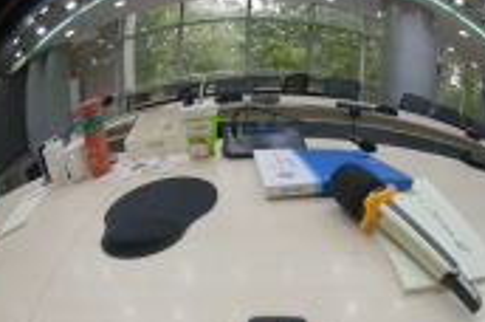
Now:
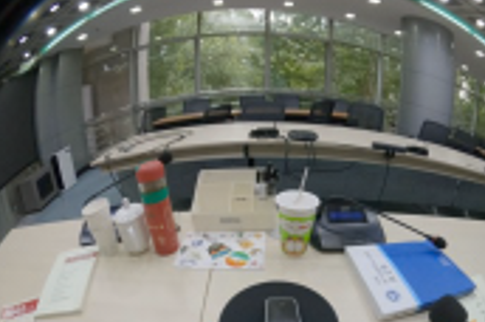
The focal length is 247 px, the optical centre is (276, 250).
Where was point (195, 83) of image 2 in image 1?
[178, 69]
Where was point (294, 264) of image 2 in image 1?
[198, 167]
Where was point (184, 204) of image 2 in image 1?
hidden
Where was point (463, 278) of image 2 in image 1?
[395, 172]
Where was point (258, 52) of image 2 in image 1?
[239, 36]
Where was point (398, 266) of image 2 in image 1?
[307, 160]
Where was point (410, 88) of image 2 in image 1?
[390, 65]
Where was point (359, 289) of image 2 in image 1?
[256, 179]
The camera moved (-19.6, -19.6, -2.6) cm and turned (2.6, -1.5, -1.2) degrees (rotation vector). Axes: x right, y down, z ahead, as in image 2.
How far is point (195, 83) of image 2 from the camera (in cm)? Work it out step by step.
Same point in image 1: (178, 69)
Lens distortion: too large to triangulate
Depth ≈ 383.5 cm
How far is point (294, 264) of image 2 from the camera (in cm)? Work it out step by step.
Same point in image 1: (198, 167)
Lens distortion: too large to triangulate
Depth ≈ 55.3 cm
